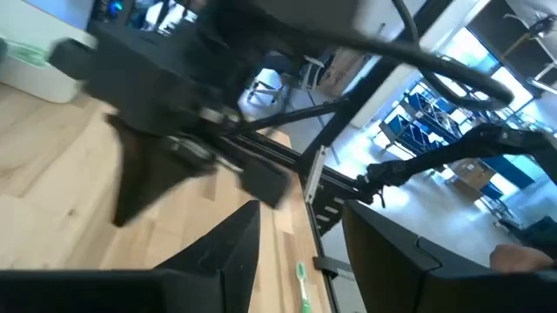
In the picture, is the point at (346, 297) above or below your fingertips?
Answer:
below
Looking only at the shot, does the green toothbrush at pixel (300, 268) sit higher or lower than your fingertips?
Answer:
lower
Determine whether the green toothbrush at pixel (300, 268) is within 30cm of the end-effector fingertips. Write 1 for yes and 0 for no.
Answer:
0
